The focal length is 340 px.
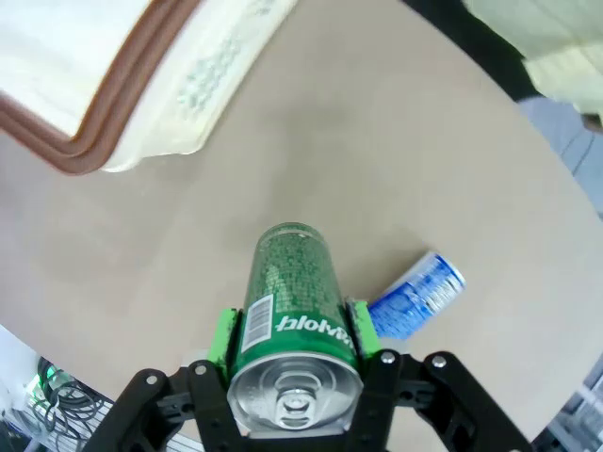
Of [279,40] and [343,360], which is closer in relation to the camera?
[343,360]

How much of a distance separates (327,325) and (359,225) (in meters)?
0.230

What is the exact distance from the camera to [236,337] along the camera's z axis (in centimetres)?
12.8

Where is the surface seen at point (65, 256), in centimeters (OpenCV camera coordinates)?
(-26.7, 2.7, 31.5)

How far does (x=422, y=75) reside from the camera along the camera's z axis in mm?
304

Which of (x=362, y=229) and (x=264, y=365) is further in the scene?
(x=362, y=229)

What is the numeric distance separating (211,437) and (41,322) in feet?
1.340

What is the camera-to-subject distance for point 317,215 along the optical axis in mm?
330

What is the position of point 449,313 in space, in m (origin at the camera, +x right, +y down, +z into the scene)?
(0.182, 0.098, 0.375)

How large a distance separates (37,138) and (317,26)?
27.3 centimetres

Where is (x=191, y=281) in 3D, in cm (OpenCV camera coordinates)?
(-11.4, 5.0, 33.6)

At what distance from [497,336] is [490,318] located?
0.038 metres

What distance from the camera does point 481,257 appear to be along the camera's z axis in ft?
1.184

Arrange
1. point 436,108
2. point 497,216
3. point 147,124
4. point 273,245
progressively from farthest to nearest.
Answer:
1. point 497,216
2. point 436,108
3. point 273,245
4. point 147,124

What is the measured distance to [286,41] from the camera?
285 millimetres

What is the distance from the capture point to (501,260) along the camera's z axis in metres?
0.365

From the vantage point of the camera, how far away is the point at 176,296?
0.338 metres

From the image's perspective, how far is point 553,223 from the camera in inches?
14.24

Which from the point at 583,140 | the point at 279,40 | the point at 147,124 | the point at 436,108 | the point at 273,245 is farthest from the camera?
the point at 583,140

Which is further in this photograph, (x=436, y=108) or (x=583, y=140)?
(x=583, y=140)

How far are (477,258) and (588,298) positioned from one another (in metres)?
0.289

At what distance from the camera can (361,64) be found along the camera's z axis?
297 millimetres

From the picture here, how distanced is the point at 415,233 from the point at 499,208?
0.115m
